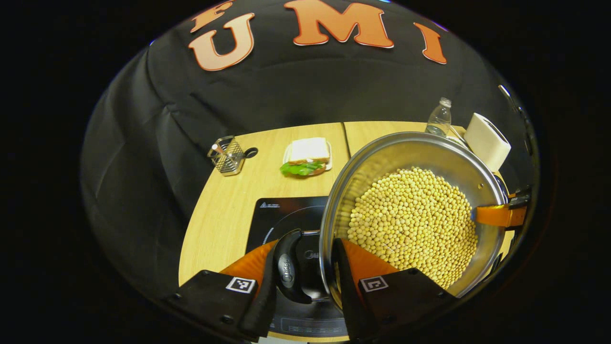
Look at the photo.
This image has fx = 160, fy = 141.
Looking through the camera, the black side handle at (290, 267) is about 9.8 centimeters away.
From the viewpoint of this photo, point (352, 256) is 9.7 centimeters away.
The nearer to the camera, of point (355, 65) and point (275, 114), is point (355, 65).
